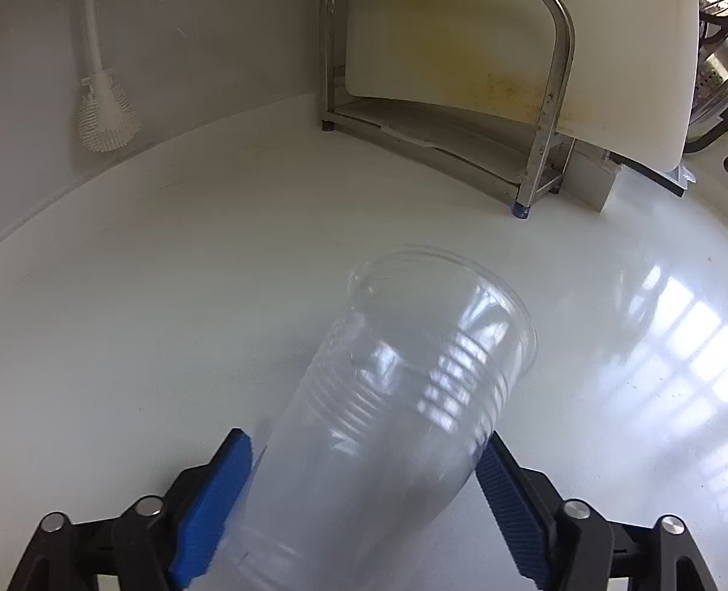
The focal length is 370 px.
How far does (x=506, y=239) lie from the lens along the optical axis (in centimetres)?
22.3

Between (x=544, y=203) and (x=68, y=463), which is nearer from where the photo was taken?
(x=68, y=463)

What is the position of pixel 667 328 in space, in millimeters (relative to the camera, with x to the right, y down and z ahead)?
(198, 14, 176)

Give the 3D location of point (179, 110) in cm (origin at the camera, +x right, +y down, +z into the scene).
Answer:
(-14.7, -15.4, 24.1)

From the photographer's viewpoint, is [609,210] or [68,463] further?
[609,210]

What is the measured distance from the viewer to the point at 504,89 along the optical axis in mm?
202

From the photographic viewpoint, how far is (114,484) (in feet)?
0.353

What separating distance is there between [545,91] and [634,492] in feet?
0.732

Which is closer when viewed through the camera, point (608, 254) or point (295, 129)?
point (608, 254)

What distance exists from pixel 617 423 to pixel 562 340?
0.171 feet

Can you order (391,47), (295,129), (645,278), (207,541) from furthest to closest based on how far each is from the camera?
(295,129), (391,47), (645,278), (207,541)

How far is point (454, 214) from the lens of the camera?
0.783 feet

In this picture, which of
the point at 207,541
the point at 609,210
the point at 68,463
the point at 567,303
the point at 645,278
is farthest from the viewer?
the point at 609,210

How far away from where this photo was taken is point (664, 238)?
25.6cm

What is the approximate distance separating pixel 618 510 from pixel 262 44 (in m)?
0.393

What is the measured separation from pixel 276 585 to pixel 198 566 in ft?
0.143

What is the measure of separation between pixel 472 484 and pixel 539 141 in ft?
0.665

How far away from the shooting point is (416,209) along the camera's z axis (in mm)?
240

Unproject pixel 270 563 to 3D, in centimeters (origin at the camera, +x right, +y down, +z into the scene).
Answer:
(-2.9, 8.0, 8.6)

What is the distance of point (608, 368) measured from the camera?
6.10 inches

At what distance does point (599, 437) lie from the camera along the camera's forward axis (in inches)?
5.06

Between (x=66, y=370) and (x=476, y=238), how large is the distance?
0.253 meters

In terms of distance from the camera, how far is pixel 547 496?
0.072 meters
